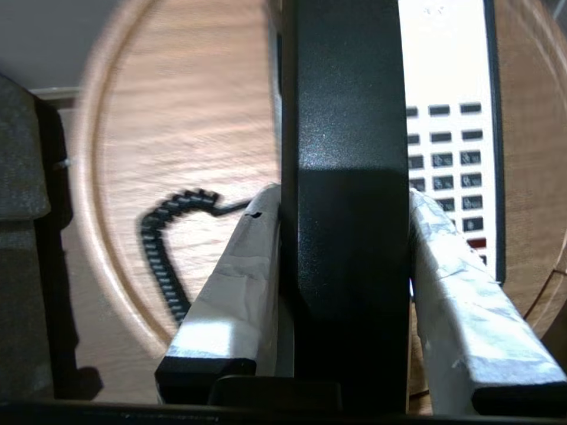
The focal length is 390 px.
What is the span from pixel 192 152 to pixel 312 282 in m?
0.21

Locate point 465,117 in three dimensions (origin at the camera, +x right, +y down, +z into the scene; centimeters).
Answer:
(11.8, -6.2, 24.0)

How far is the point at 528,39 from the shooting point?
28.9 cm

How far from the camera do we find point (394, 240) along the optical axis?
9.3 cm

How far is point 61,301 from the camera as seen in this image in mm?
843

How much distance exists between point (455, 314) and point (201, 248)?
0.23m

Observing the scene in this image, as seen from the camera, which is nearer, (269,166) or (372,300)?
(372,300)

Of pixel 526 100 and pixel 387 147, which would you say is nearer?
pixel 387 147

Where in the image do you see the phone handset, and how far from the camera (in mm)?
(345, 147), 97 mm

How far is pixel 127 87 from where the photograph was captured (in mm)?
280

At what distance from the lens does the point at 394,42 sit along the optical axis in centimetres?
10.0

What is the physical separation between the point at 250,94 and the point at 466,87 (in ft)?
0.49

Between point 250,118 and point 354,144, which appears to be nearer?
point 354,144

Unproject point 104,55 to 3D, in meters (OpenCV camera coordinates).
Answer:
(-0.128, -0.112, 0.279)

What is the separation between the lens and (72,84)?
31.28 inches

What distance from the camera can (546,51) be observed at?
0.29 meters

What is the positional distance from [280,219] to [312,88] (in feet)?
0.12

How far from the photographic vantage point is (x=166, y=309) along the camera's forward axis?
0.903 ft
